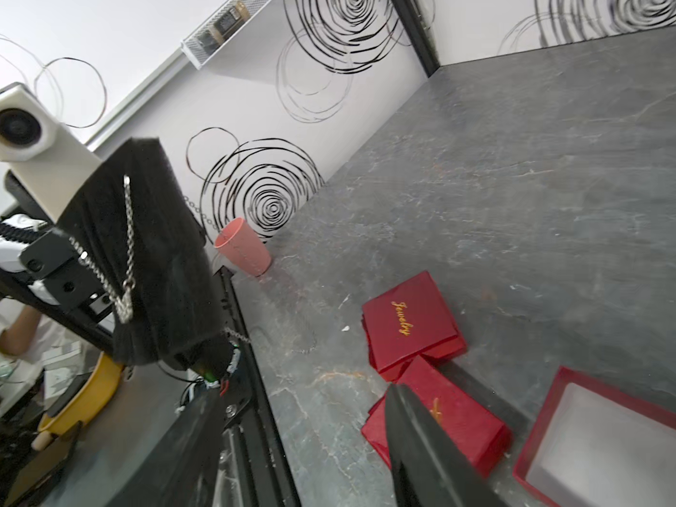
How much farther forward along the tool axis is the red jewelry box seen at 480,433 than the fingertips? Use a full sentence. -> Along the gripper's pointing direction, the red jewelry box seen at 480,433 lies ahead of the fingertips by 8.2 cm.
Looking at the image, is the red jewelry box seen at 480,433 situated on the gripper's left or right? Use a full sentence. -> With respect to the fingers, the red jewelry box seen at 480,433 is located on the right.
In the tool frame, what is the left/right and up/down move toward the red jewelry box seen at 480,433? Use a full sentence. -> To center the red jewelry box seen at 480,433 on the tool axis, the gripper moves 12.8 cm to the right and 14.7 cm down.
